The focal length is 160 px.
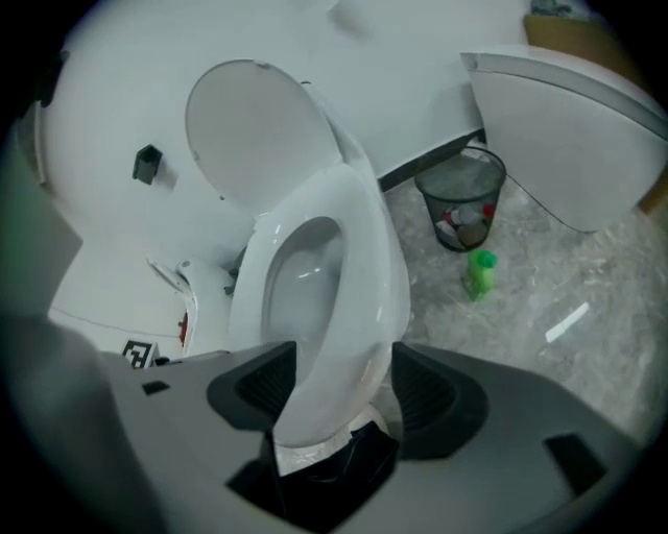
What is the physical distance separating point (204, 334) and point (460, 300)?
1.162 meters

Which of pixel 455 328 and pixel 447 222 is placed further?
pixel 447 222

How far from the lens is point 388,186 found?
0.805 metres

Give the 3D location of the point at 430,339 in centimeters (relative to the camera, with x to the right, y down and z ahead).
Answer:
(28.6, 23.4, 42.9)

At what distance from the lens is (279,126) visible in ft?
0.919

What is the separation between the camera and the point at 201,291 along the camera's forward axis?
2.370 ft

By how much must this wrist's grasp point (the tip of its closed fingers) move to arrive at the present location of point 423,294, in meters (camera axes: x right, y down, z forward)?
(0.296, 0.049, 0.395)

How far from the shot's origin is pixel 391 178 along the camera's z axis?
0.769 metres

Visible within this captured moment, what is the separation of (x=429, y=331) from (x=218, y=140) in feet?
2.701

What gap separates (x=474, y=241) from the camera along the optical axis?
0.422m

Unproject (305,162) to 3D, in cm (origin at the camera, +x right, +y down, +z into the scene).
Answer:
(-8.2, -24.9, 33.8)

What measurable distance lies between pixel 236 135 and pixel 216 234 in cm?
89.3

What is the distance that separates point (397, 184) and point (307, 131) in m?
0.662

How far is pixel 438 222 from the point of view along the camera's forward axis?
488 mm

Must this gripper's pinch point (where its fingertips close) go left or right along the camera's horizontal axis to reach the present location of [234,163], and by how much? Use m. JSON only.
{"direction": "left", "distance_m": 0.274}

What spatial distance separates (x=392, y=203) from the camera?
76.2 centimetres

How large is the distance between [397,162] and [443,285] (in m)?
0.635

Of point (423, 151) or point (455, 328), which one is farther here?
point (423, 151)

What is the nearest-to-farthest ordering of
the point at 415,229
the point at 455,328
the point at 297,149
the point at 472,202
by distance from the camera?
the point at 472,202 → the point at 297,149 → the point at 455,328 → the point at 415,229

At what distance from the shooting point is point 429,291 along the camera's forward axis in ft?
1.617

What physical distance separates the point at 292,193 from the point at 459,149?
0.908 metres

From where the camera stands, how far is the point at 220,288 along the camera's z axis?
81.6 centimetres

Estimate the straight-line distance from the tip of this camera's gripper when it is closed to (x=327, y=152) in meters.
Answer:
0.379

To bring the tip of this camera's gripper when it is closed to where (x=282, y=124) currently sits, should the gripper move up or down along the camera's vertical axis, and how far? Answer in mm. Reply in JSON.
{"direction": "up", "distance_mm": 374}

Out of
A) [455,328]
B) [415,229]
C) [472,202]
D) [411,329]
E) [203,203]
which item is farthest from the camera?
[203,203]

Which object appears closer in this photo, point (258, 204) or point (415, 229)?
point (258, 204)

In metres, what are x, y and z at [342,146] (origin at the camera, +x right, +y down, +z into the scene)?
(0.008, -0.286, 0.327)
